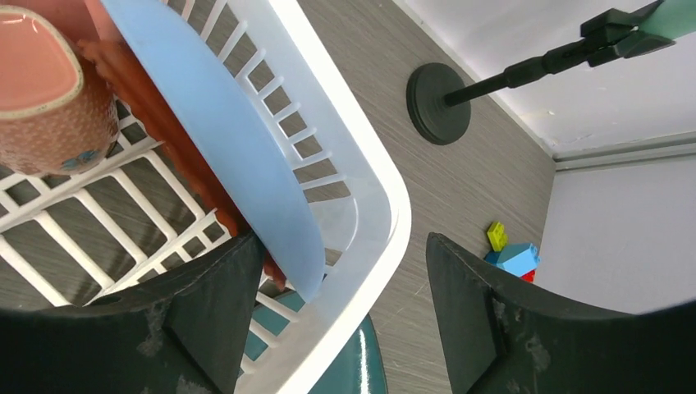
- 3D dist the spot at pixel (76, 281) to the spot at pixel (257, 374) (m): 0.166
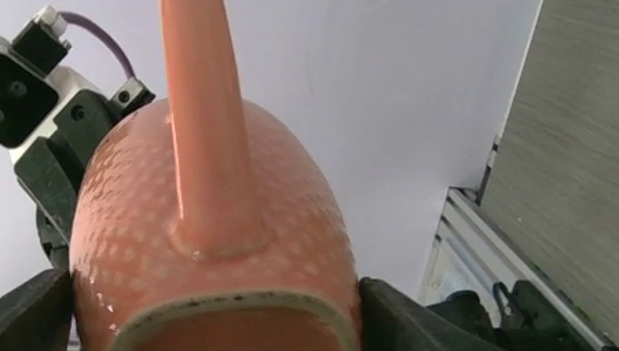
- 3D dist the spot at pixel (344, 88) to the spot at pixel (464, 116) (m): 0.162
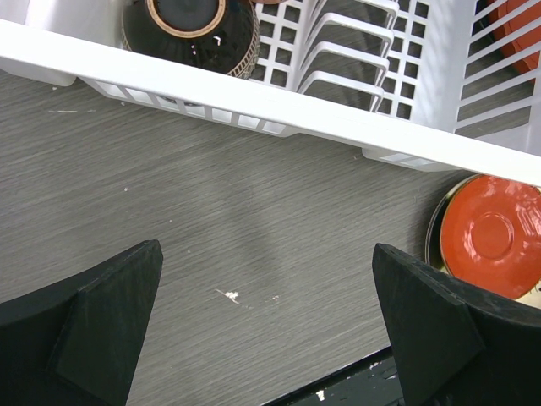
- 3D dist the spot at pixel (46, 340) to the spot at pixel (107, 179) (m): 0.253
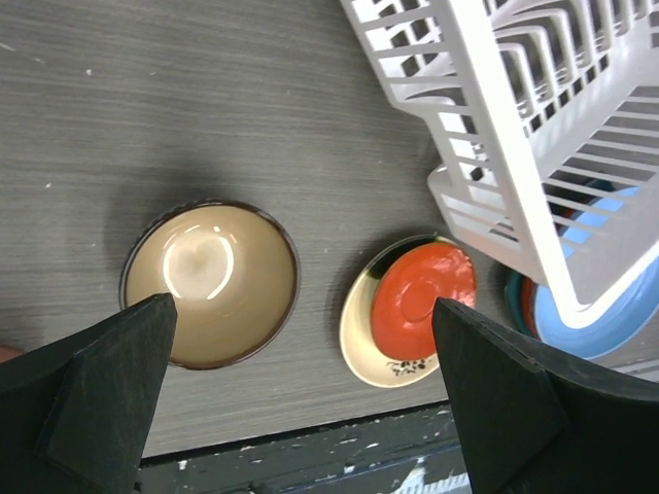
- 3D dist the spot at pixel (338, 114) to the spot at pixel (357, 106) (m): 0.018
